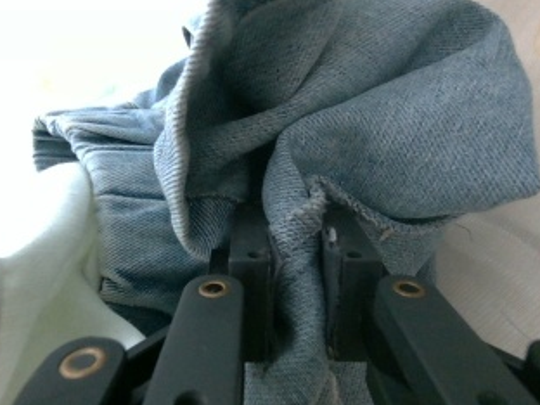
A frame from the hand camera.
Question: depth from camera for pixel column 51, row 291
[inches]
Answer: 3.7 in

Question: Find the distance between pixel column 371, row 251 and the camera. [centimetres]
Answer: 8.1 cm

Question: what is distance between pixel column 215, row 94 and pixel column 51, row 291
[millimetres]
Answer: 67 mm

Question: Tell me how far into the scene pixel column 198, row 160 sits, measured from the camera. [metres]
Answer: 0.100 m

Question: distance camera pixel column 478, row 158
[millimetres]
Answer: 92 mm

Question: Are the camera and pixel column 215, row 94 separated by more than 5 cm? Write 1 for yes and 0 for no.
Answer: 1

